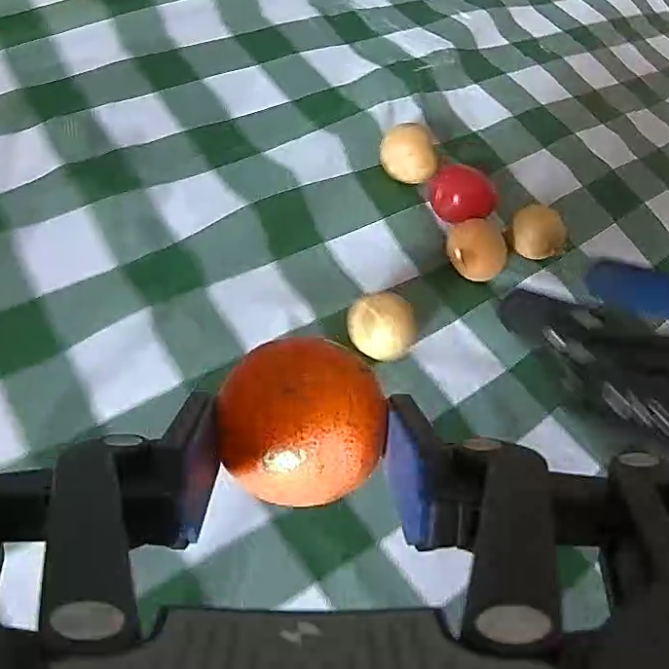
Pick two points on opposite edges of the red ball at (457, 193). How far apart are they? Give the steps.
Physical span: about 3.1 cm
Edges: (428, 193), (496, 193)
Apparent span = 496 - 428 = 68 px
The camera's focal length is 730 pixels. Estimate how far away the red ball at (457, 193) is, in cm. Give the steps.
Distance from the camera = focal length * physical span / apparent span = 730 * 3.1 / 68 = 33.3 cm
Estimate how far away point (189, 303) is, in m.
0.26
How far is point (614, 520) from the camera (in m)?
0.08
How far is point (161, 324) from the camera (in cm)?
25.4
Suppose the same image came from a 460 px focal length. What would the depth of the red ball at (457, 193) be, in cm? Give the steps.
Distance from the camera = focal length * physical span / apparent span = 460 * 3.1 / 68 = 21.0 cm
